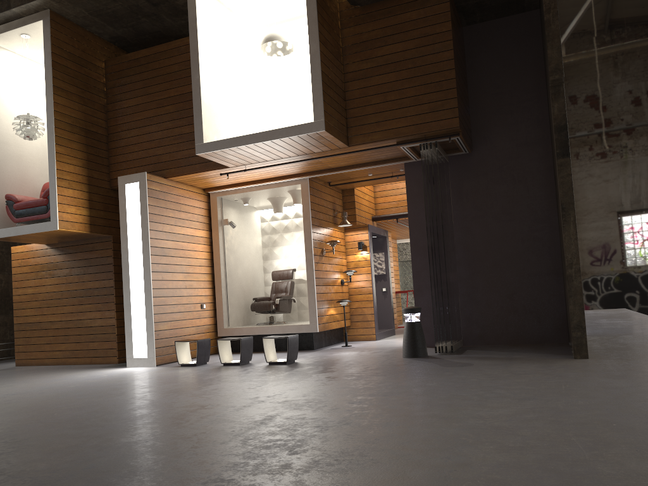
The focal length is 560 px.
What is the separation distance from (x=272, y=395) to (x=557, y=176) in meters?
4.37

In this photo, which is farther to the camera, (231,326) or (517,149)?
(231,326)

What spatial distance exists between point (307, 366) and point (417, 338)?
5.10 ft

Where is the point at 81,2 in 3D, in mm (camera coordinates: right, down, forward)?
(-3798, -4196, 8770)

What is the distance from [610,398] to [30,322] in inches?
388

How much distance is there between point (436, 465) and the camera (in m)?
2.80

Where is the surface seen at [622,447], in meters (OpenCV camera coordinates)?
(1.54, 0.91, 2.89)

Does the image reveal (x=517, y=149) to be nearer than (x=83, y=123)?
Yes

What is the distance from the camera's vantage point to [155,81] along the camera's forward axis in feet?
31.1

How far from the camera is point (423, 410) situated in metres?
4.15

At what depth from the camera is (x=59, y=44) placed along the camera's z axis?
900 centimetres

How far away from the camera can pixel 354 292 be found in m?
11.2

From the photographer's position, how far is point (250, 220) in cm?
1161

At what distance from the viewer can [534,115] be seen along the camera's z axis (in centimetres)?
854

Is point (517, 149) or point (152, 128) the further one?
point (152, 128)

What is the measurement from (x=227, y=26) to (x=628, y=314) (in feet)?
39.0

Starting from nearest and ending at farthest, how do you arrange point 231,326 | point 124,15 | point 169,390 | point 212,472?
1. point 212,472
2. point 169,390
3. point 124,15
4. point 231,326

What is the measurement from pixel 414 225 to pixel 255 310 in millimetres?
3584

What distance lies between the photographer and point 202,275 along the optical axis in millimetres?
10130

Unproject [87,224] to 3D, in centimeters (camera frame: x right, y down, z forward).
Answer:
(-391, -77, 924)

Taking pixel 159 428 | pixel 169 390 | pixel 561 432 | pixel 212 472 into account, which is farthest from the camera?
pixel 169 390

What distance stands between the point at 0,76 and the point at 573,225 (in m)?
9.44

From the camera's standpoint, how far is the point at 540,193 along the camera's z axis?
8.48 metres
